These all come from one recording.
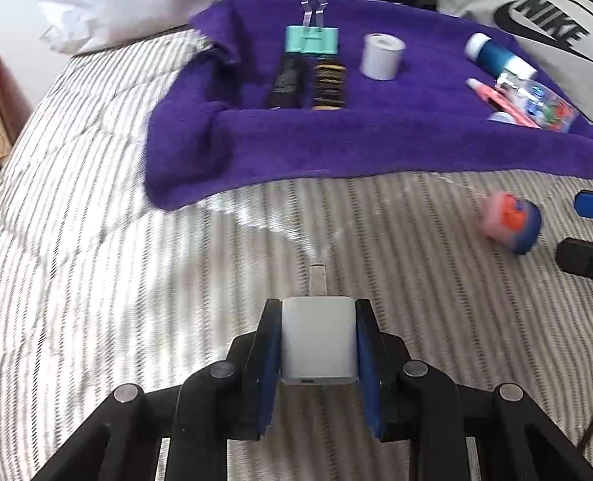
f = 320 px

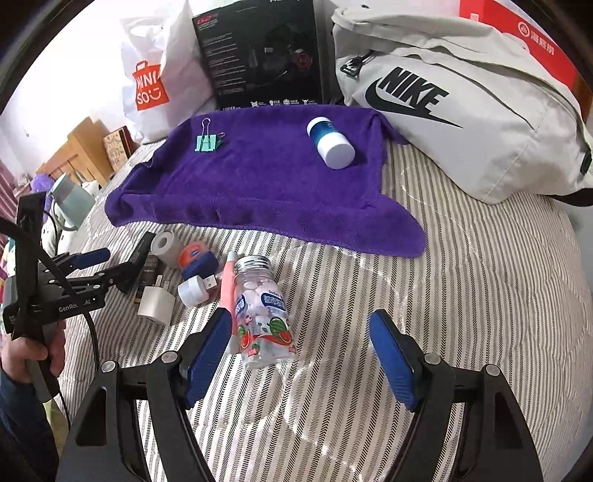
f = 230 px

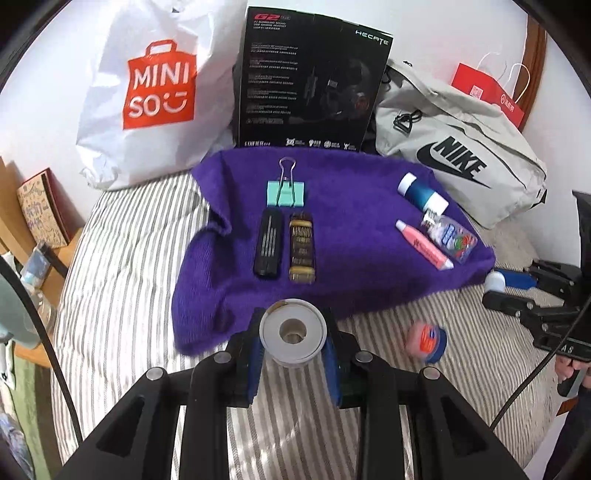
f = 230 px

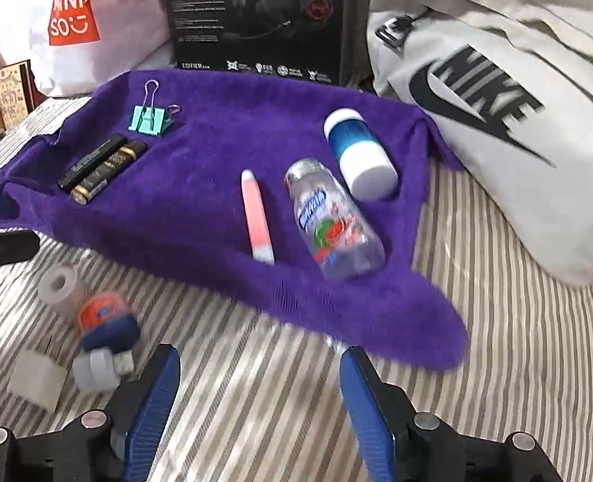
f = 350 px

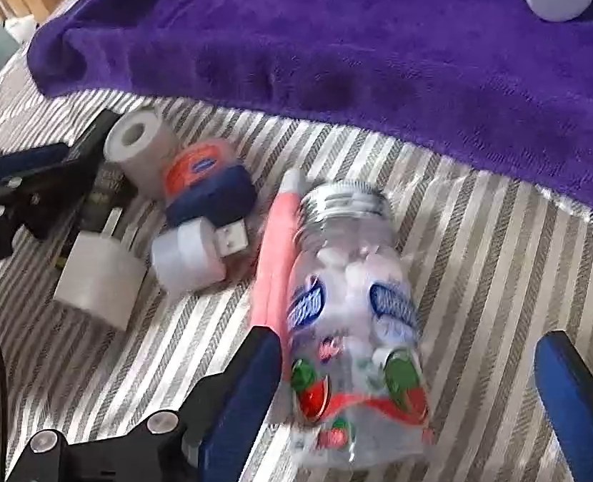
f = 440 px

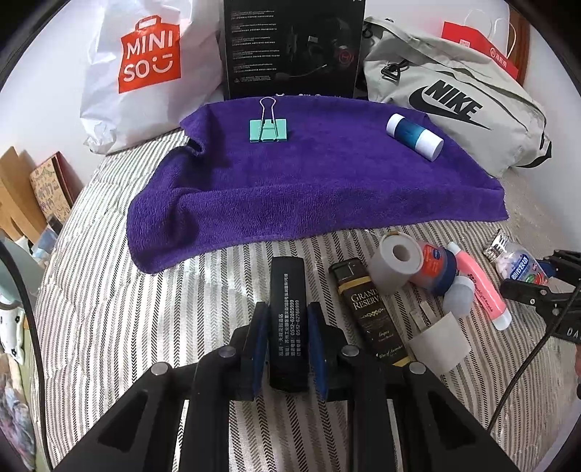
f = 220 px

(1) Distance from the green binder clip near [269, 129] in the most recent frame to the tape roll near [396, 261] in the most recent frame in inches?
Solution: Close to 7.7 inches.
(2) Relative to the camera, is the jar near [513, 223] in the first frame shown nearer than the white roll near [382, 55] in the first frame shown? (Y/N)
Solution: Y
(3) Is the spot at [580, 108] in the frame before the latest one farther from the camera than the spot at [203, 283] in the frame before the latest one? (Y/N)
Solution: N
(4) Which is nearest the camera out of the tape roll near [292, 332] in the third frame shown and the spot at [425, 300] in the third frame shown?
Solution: The tape roll near [292, 332] in the third frame shown, I think.
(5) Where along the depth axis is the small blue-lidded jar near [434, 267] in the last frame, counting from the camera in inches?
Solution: The depth is 4.9 inches.
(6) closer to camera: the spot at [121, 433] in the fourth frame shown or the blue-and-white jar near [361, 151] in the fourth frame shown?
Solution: Going with the spot at [121, 433] in the fourth frame shown.
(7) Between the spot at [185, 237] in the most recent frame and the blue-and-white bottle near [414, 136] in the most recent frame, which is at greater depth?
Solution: The more distant is the blue-and-white bottle near [414, 136] in the most recent frame.
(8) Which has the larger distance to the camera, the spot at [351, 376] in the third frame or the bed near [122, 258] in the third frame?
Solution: The bed near [122, 258] in the third frame is more distant.
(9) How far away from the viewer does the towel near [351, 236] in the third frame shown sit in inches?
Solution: The camera is 9.3 inches from the towel near [351, 236] in the third frame shown.
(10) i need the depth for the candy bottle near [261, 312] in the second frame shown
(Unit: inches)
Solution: Its depth is about 5.5 inches.
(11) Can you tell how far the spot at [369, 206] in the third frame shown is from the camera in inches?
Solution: That's 10.7 inches.
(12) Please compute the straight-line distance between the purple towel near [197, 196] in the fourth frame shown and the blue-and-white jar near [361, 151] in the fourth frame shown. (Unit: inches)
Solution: It comes to 4.8 inches.
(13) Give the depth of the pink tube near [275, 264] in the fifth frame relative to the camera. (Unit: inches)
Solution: It's 5.5 inches away.
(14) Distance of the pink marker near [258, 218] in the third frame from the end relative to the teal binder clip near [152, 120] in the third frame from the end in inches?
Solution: Roughly 6.7 inches.
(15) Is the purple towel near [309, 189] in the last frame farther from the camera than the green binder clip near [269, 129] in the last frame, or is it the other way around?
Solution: The green binder clip.
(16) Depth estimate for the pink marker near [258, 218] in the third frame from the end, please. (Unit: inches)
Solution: Around 8.5 inches.
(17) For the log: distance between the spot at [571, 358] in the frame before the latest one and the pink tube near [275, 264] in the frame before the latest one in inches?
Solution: It's about 3.6 inches.
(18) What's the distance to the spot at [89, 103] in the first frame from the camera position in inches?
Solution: Estimated at 8.4 inches.
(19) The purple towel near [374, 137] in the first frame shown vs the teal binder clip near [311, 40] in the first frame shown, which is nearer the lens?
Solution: The nearer one is the purple towel.
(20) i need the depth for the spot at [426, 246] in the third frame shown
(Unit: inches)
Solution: Roughly 8.9 inches.
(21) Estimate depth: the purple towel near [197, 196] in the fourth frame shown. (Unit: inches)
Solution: 9.8 inches.
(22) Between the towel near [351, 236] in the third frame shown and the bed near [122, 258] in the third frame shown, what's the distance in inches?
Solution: Approximately 9.7 inches.
